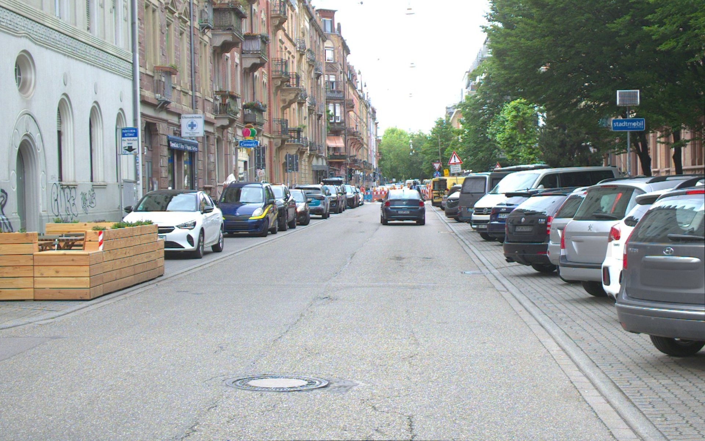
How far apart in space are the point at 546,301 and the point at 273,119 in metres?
48.1

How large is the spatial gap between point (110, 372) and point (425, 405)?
279 cm

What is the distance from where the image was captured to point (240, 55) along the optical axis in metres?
57.9

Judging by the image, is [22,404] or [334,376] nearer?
[22,404]

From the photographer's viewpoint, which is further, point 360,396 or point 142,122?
point 142,122

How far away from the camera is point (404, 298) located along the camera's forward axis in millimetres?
17359

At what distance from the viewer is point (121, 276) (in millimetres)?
17623

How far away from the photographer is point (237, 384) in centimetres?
973

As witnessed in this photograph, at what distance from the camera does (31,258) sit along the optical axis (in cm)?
1644

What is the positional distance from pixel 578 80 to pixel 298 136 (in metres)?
37.4

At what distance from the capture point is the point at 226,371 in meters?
10.3

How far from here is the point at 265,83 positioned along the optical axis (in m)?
67.7

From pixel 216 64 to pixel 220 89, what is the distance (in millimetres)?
1445

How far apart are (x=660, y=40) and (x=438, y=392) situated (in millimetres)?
23381

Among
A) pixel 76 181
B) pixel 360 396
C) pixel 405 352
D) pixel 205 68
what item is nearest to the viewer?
pixel 360 396

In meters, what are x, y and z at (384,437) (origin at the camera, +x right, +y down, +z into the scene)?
(0.21, 1.36, 7.81)

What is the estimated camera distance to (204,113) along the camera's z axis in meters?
47.8

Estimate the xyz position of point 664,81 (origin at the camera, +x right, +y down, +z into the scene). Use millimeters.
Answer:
(8172, -3460, 32692)

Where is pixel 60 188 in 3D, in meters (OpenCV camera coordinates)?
(-6.65, -0.63, 28.84)

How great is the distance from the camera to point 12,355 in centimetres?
1114

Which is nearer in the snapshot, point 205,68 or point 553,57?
point 553,57

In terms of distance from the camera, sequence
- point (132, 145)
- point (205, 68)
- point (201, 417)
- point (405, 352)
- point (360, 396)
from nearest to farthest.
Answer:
point (201, 417)
point (360, 396)
point (405, 352)
point (132, 145)
point (205, 68)

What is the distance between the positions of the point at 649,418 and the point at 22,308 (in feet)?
31.0
